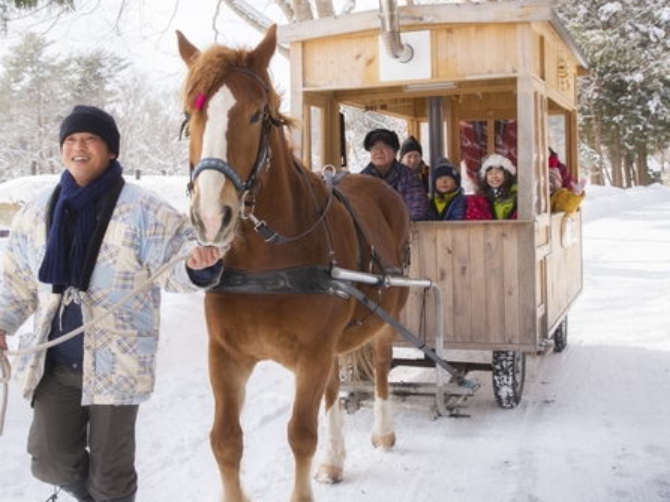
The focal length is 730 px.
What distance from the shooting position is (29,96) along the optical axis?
37.9 m

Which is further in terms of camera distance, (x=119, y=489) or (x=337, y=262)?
(x=337, y=262)

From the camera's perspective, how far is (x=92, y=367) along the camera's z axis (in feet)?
8.94

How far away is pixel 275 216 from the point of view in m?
3.10

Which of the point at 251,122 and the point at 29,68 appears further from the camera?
the point at 29,68

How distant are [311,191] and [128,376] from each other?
118 centimetres

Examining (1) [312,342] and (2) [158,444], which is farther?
(2) [158,444]

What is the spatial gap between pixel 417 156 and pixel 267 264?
3655 millimetres

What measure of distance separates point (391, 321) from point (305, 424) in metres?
0.89

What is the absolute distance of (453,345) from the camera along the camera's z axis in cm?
550

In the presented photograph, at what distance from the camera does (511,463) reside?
4306 mm

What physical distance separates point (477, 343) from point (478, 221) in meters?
0.90

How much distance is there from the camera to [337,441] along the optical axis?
13.7 feet

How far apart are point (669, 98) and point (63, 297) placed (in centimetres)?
3379

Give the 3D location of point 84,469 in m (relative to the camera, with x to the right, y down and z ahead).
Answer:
(-0.99, 0.87, 2.91)

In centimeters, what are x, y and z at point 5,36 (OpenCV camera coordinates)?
(-428, -278, 921)

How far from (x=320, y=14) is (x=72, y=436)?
1181cm

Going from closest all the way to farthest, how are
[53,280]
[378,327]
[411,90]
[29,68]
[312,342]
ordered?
[53,280], [312,342], [378,327], [411,90], [29,68]

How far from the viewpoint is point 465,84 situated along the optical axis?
21.1 feet

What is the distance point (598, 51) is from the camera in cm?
1730

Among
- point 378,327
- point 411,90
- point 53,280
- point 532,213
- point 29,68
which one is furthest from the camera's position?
point 29,68

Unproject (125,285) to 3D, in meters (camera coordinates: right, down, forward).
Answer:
(-0.80, 0.13, 2.77)

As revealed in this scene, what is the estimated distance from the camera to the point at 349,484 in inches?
159
